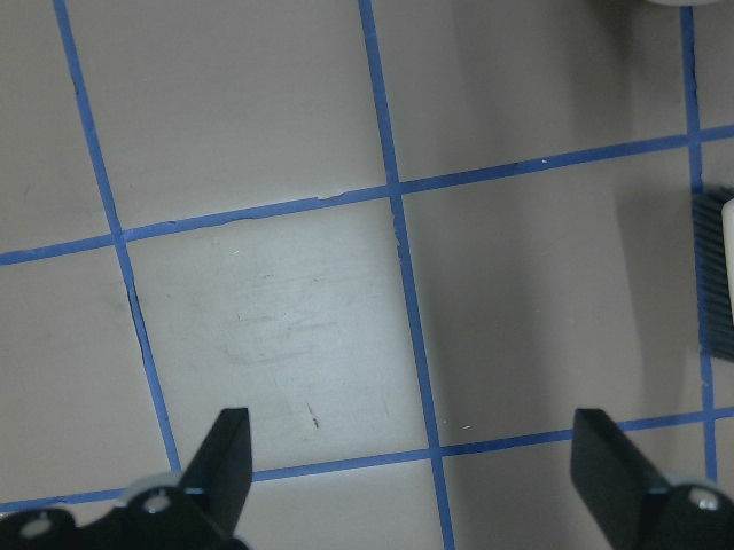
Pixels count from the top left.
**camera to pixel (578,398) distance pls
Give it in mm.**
467

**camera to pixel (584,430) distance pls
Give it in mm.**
134

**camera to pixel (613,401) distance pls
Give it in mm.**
467

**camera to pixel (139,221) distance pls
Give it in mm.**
454

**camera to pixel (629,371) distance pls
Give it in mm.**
461

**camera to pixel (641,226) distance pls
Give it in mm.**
438

